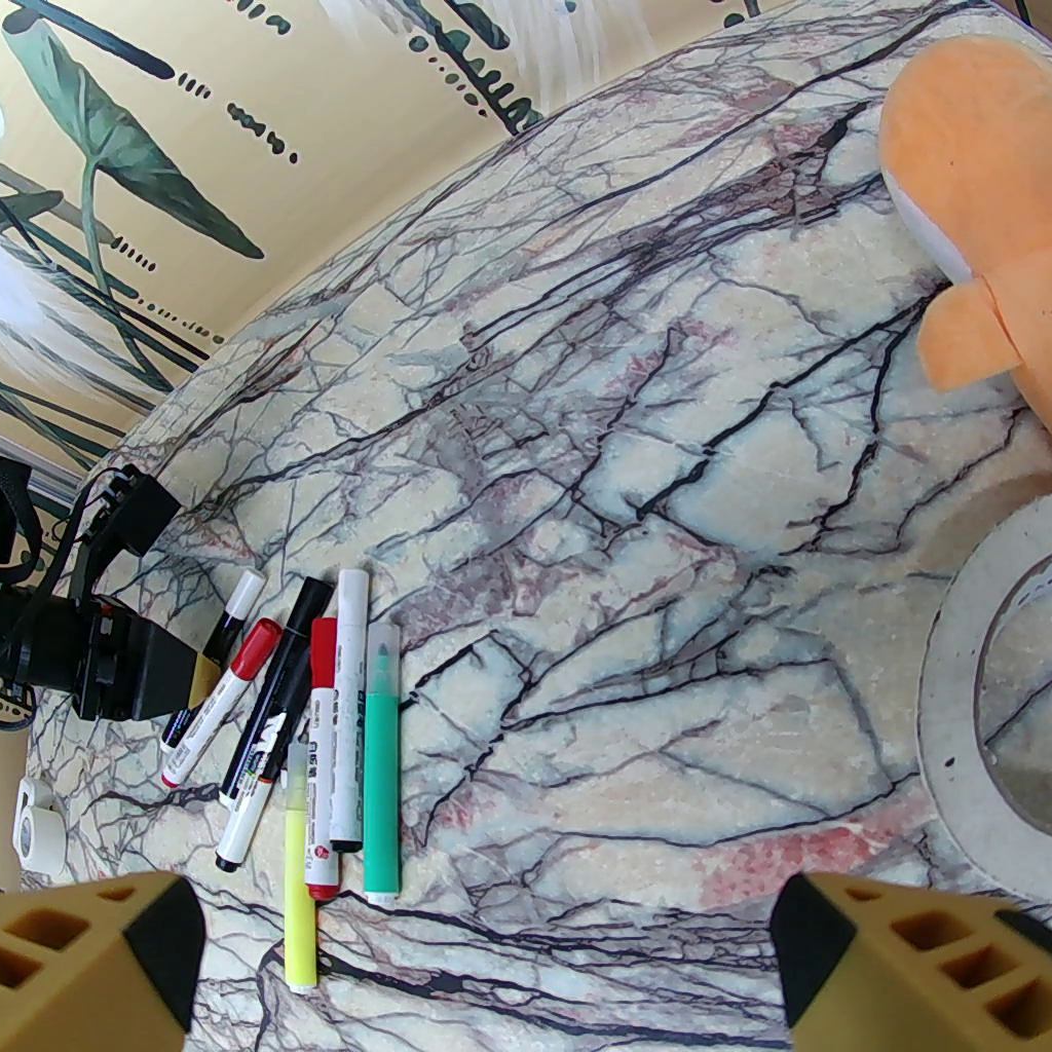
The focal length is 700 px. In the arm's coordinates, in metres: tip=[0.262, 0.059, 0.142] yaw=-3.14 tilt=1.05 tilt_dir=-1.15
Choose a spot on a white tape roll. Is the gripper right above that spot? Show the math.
White tape roll: at (1017, 564)
Going straight down, the gripper lands at: (763, 837)
Gap right in the image ≈ 0.095 m
Gap up in the image ≈ 0.061 m
Image right, in the arm's axes = (cos(yaw), sin(yaw)) = (cos(-3.14), sin(-3.14)) = (-1.000, -0.002)
Image up, in the arm's axes = (-sin(yaw), cos(yaw)) = (0.002, -1.000)
Move = gap right · image right + gap up · image up = 0.095 · (-1.000, -0.002) + 0.061 · (0.002, -1.000) = (-0.095, -0.061) m
Target = tip + move = (0.262, 0.059) + (-0.095, -0.061) = (0.167, -0.002) m
Distance to move = √((-0.095)² + (-0.061)²) = 0.113 m
Lined up (within 0.02 m)? 0.113 ≥ 0.02, so no
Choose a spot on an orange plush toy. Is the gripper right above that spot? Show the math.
Orange plush toy: at (1008, 173)
Going straight down, the gripper lands at: (763, 837)
Gap right in the image ≈ 0.140 m
Gap up in the image ≈ 0.164 m
Image right, in the arm's axes = (cos(yaw), sin(yaw)) = (cos(-3.14), sin(-3.14)) = (-1.000, -0.002)
Image up, in the arm's axes = (-sin(yaw), cos(yaw)) = (0.002, -1.000)
Move = gap right · image right + gap up · image up = 0.140 · (-1.000, -0.002) + 0.164 · (0.002, -1.000) = (-0.140, -0.164) m
Target = tip + move = (0.262, 0.059) + (-0.140, -0.164) = (0.122, -0.105) m
Distance to move = √((-0.140)² + (-0.164)²) = 0.216 m
Lined up (within 0.02 m)? 0.216 ≥ 0.02, so no
